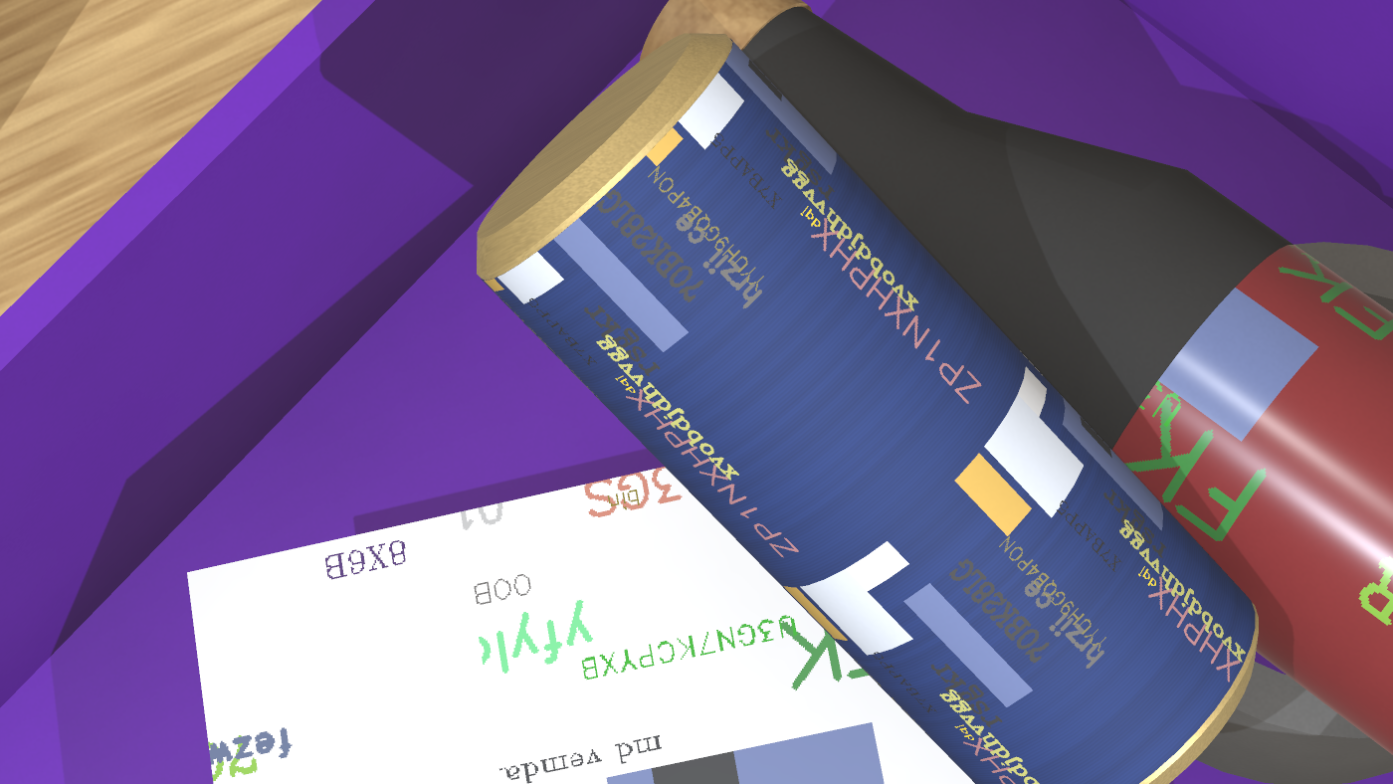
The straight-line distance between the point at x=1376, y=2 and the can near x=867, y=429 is 6.6 inches.
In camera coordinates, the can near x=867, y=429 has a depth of 16.3 inches.
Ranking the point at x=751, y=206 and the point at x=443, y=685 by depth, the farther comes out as the point at x=443, y=685.
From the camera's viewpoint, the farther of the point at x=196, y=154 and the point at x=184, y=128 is the point at x=184, y=128.
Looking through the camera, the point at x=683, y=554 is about 19.2 inches away.
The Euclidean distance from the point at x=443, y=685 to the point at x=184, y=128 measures 6.5 inches.
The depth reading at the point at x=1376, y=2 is 20.6 inches.
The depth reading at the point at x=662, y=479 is 19.4 inches.
